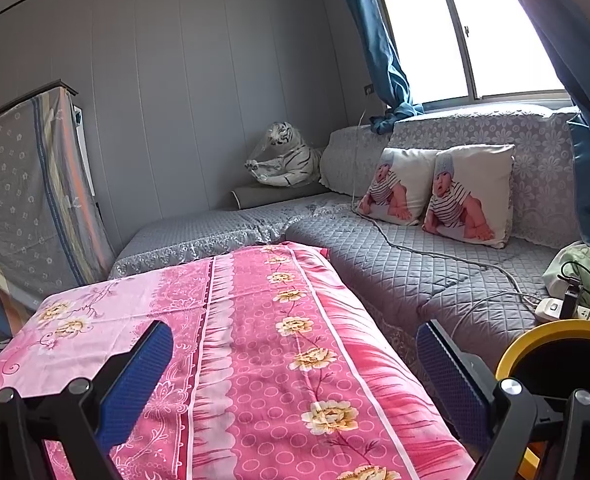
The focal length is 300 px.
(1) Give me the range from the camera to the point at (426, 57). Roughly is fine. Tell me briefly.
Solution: Depth: 1.7 meters.
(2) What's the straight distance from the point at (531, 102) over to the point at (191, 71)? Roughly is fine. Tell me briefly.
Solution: It comes to 2.4 meters.
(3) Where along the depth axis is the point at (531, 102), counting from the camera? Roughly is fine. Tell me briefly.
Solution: I'd estimate 1.0 meters.
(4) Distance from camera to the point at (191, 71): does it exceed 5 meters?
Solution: no
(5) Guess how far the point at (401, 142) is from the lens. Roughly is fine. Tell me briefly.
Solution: The point at (401, 142) sits about 1.6 meters away.
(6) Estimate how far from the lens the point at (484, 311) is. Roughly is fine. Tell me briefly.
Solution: It's roughly 0.5 meters from the lens.
